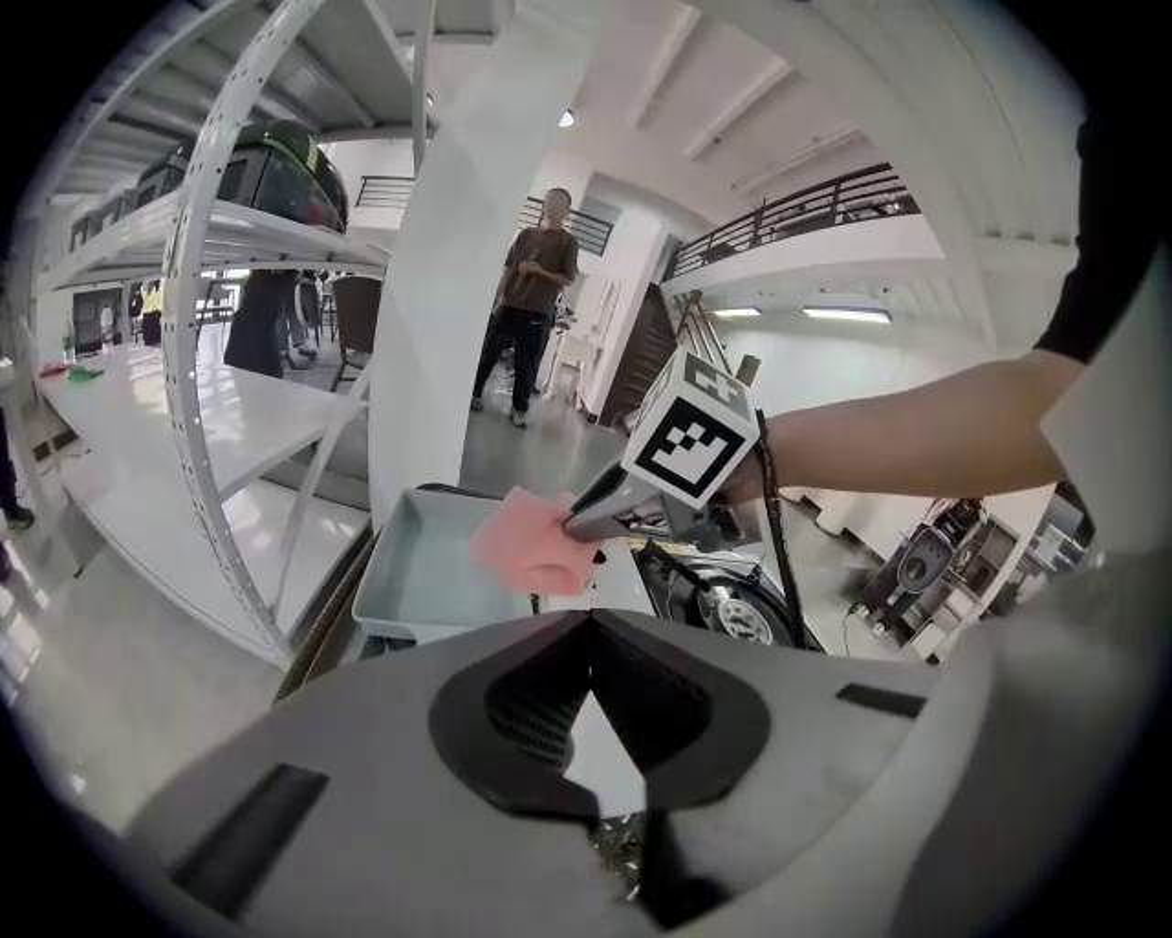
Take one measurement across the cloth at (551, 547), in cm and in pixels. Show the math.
True size: about 11.5 cm
Edge pixels: (478, 530), (594, 557)
Apparent size = sqrt((594 - 478)^2 + (557 - 530)^2) = 119 px
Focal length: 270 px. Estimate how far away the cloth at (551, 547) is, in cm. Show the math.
Distance from the camera = focal length * true size / apparent size = 270 * 11.5 / 119 = 26.1 cm
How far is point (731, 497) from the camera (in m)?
0.20
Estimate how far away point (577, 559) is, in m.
0.26
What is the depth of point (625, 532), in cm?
24.0
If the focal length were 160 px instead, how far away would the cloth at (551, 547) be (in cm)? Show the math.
Distance from the camera = focal length * true size / apparent size = 160 * 11.5 / 119 = 15.5 cm
